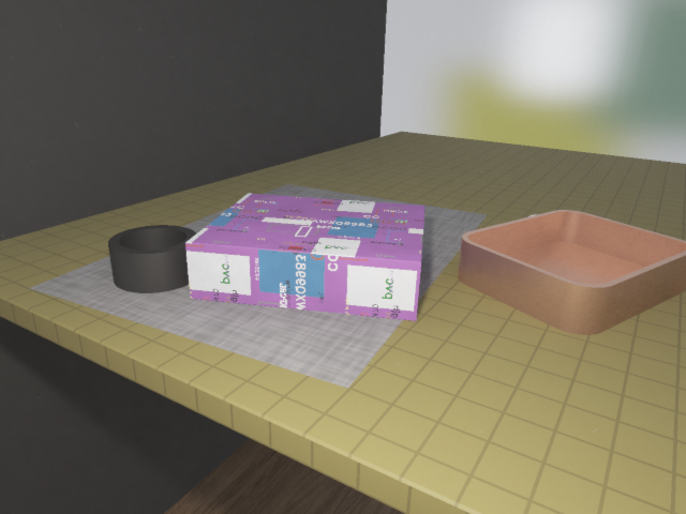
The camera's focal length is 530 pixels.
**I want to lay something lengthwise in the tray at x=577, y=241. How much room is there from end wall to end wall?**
23 centimeters

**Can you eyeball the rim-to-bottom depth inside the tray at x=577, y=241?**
5 centimeters

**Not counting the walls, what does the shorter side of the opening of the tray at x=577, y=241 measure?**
17 centimeters

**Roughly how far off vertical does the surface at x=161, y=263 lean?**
0 degrees

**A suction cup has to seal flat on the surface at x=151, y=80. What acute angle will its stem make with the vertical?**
90 degrees

